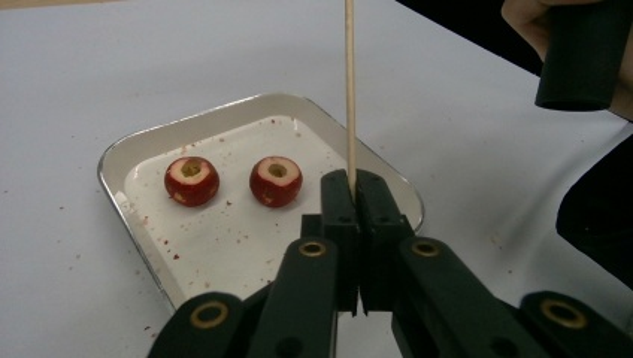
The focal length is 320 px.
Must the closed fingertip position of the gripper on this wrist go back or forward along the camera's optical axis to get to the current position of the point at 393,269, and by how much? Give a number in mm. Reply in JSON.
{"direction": "back", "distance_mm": 42}

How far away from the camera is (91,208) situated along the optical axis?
0.583ft

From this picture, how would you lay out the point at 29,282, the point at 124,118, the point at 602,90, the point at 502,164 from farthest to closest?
the point at 502,164, the point at 124,118, the point at 29,282, the point at 602,90

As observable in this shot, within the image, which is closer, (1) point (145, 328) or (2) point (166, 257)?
(1) point (145, 328)

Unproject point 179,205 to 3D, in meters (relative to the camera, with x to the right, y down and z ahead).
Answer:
(-0.078, 0.015, 0.185)

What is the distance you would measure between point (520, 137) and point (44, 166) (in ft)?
1.22

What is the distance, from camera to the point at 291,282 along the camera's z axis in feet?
0.19

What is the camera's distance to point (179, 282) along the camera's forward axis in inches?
6.09

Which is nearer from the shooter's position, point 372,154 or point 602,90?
point 602,90

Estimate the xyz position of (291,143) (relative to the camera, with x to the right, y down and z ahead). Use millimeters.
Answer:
(-17, -25, 237)

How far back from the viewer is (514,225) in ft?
0.73

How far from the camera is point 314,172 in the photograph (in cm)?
22.1

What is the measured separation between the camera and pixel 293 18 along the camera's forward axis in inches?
15.81

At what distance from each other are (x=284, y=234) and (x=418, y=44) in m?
0.35

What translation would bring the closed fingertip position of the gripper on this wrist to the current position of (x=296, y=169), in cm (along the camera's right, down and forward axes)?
(-2.2, -1.2, 8.1)

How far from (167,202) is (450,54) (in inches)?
15.11

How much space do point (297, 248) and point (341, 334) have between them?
0.10m

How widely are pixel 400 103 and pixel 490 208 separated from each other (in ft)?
0.42

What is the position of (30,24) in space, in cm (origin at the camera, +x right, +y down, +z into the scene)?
(-25.8, -13.9, 29.1)

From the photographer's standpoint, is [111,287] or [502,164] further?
[502,164]

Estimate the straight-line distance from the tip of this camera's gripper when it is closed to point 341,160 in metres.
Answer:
0.12

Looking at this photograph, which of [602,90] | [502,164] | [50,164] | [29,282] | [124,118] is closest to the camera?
[602,90]

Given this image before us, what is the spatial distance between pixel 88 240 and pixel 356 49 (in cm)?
32.1

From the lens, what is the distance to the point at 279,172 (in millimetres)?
197

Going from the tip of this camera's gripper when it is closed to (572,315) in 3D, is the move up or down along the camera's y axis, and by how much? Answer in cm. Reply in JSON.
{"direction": "down", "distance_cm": 1.6}

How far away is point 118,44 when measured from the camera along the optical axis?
11.61 inches

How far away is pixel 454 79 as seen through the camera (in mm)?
362
